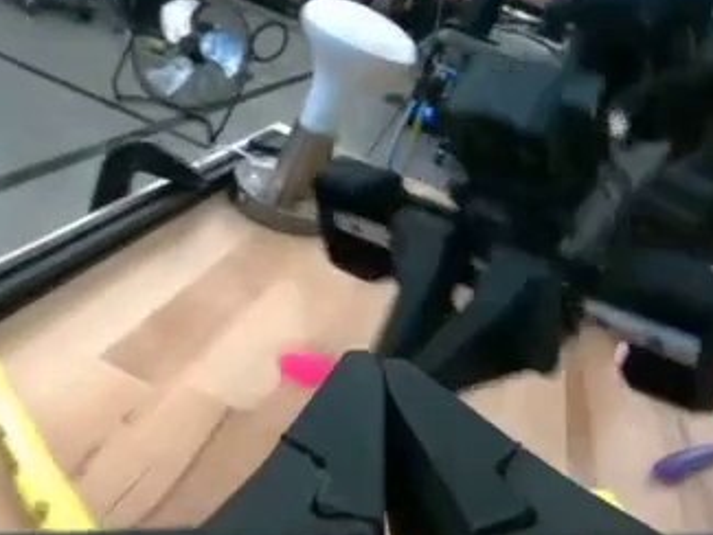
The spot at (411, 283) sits 28.7 centimeters from the camera.
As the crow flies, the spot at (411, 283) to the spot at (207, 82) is 307.6 centimeters.
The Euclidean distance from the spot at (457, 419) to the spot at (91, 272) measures 39.4 centimeters.
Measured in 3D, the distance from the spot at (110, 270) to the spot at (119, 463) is 16.3 centimeters.
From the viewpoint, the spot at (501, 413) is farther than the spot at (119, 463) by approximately 14.9 centimeters.
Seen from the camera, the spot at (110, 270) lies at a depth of 44.3 centimeters.
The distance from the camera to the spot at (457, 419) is 8.3 centimeters.
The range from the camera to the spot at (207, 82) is 316.3 centimeters.
